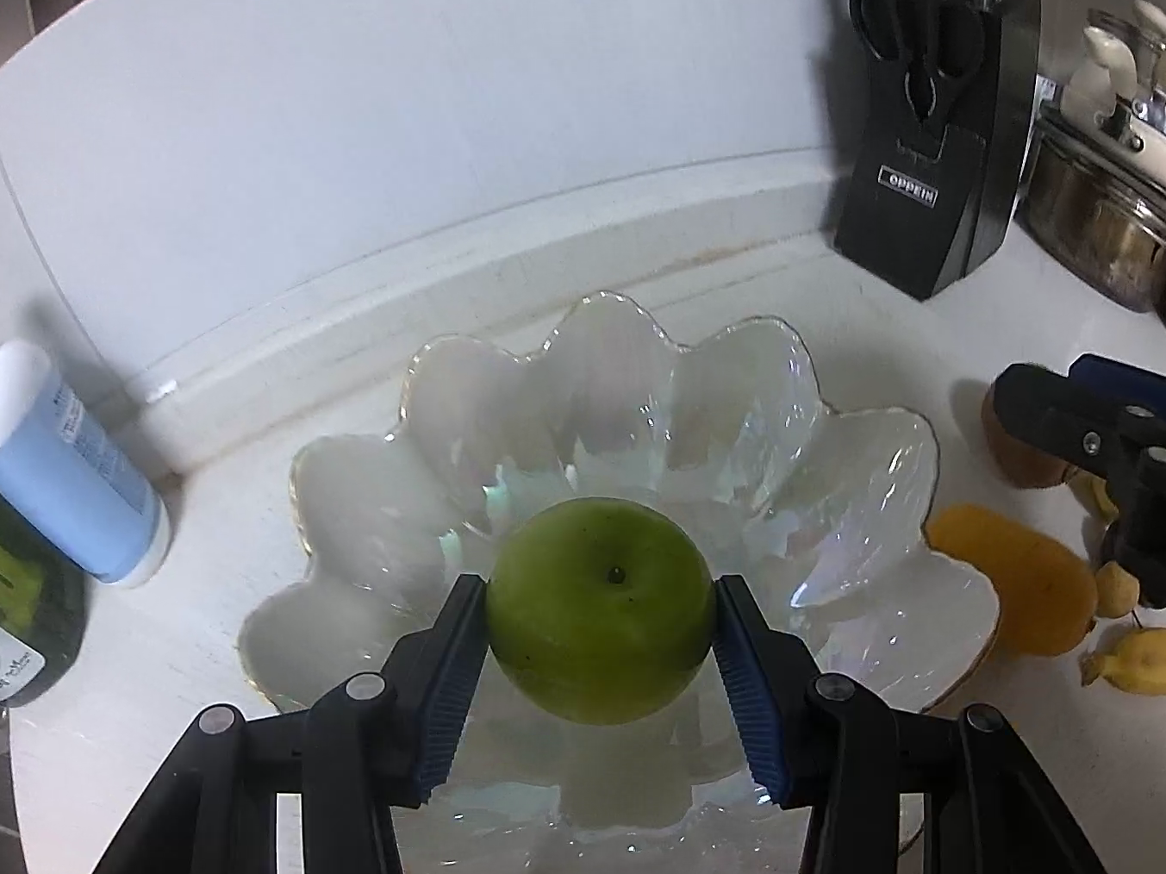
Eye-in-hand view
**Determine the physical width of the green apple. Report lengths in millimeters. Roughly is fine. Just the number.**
46

